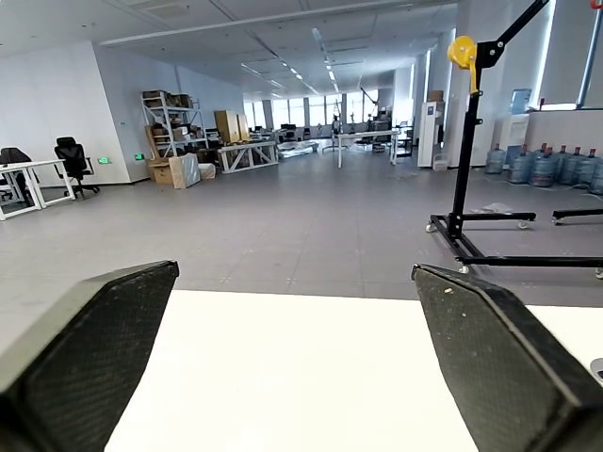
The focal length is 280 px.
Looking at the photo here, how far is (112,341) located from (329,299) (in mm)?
411

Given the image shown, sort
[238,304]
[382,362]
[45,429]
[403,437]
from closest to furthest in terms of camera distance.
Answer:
[45,429] < [403,437] < [382,362] < [238,304]

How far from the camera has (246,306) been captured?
465 mm

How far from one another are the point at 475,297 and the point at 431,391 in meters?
0.289

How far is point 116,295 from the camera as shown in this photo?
7.0 cm

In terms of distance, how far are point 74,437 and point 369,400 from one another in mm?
294

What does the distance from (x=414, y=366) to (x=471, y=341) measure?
30.2 cm

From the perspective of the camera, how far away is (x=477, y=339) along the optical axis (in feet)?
0.225

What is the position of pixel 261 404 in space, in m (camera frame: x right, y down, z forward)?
(-0.042, 0.167, 0.304)

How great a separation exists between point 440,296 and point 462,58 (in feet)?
7.471

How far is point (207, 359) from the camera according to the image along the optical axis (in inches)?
14.47

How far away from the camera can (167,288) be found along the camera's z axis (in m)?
0.095

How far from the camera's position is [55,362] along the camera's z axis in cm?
5.3

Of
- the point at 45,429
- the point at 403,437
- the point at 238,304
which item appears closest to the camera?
the point at 45,429

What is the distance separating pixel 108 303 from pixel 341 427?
276 mm

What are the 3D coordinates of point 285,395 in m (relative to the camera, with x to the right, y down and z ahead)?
(-0.018, 0.162, 0.310)

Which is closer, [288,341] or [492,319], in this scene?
[492,319]

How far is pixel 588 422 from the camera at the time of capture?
0.046 meters

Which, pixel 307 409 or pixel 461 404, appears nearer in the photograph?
pixel 461 404

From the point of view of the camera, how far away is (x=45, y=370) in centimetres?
5.1

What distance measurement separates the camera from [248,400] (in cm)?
30.9

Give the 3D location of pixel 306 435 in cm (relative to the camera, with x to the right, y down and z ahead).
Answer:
(0.5, 17.8, 27.0)

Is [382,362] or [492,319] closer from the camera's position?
[492,319]
